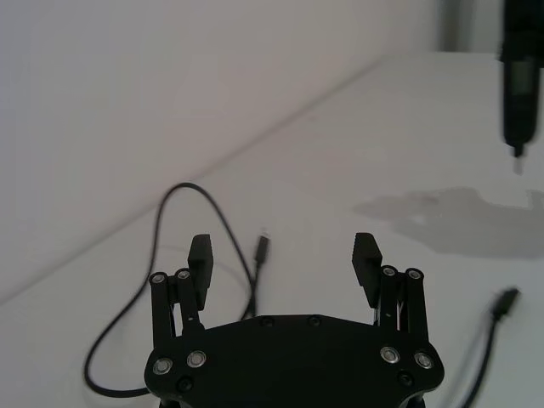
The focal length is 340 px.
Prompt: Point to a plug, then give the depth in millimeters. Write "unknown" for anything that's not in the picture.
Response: (262, 248), 348 mm

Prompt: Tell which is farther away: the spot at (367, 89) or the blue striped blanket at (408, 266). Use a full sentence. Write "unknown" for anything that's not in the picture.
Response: unknown

